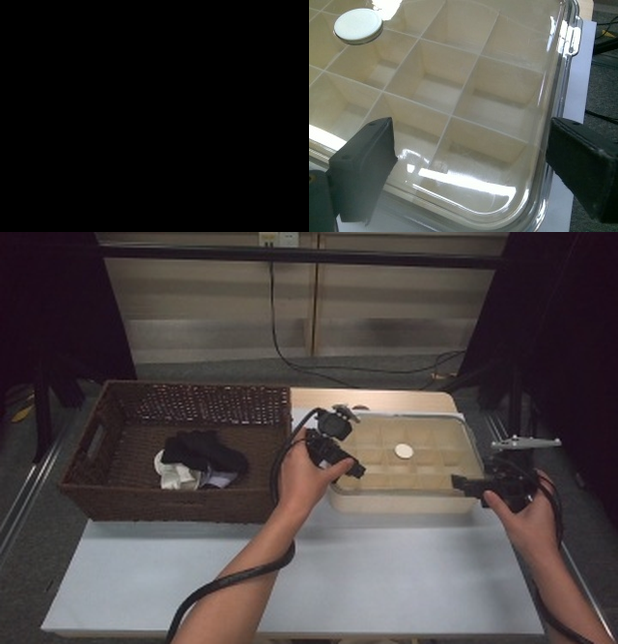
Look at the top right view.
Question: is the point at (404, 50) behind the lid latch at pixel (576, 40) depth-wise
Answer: yes

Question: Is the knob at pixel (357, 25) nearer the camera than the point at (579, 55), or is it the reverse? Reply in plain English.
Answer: the knob at pixel (357, 25)

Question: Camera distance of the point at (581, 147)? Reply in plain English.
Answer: That's 7.5 cm.

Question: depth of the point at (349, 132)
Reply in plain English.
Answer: Its depth is about 18.8 cm.

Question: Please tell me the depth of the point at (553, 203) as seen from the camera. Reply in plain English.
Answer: Maybe 16.9 cm.

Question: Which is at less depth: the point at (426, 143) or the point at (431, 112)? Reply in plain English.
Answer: The point at (431, 112).

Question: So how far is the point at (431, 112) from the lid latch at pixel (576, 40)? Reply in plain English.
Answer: 11.3 cm or so.

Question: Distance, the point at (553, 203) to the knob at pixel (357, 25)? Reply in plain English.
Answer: The distance is about 20.0 cm.

